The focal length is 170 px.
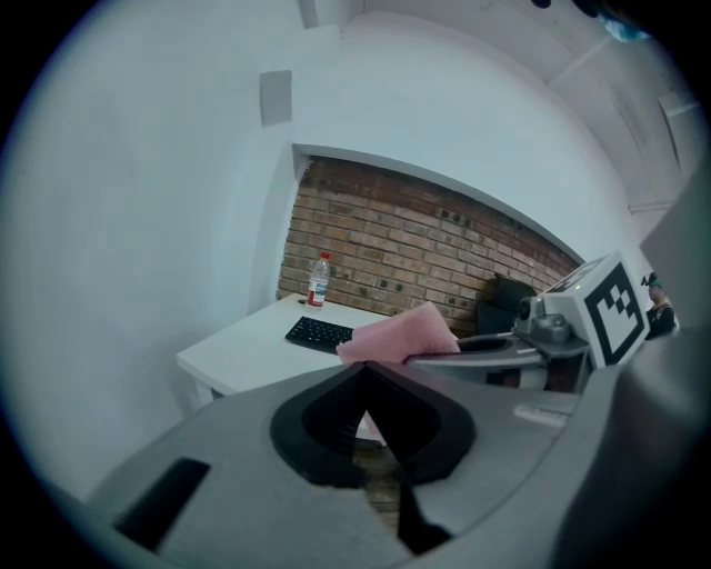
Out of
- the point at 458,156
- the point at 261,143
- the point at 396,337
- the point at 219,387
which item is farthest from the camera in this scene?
the point at 458,156

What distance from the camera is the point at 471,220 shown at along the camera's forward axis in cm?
74.3

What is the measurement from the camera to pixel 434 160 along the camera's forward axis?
56.4cm

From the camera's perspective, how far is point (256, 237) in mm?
570

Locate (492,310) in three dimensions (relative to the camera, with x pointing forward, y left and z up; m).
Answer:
(0.660, -0.624, -0.131)

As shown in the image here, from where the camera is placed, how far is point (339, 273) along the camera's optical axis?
2.567ft

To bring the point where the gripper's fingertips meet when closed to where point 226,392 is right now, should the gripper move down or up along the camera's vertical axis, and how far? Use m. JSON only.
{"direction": "down", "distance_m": 0.124}

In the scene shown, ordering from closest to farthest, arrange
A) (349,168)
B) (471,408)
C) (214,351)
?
(471,408), (214,351), (349,168)

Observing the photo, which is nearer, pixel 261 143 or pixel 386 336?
pixel 386 336

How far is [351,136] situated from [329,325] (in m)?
0.73

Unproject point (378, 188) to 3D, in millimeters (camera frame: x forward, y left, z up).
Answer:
(732, -87, 451)

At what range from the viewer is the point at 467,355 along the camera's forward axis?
0.10m

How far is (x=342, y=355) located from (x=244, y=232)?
640mm

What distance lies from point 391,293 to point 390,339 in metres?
0.67

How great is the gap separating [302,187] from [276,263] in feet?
1.31

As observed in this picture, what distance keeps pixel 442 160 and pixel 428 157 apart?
64mm

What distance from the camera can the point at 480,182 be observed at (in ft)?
1.87

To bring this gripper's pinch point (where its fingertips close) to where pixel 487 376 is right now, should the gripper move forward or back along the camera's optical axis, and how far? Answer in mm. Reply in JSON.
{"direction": "back", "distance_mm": 24}

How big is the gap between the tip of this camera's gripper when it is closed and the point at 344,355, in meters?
0.04

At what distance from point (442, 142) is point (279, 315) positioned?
0.94 m

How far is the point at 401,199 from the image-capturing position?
0.74 m

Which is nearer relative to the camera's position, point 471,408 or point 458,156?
point 471,408

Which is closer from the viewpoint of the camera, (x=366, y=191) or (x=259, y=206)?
(x=259, y=206)

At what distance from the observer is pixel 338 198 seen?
2.428 ft

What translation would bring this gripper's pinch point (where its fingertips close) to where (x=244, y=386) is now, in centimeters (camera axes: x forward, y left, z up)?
(10.5, 19.6, -11.6)

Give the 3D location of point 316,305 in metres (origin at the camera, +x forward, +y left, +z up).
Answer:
(0.584, 0.157, -0.080)

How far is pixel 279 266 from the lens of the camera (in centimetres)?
77.1
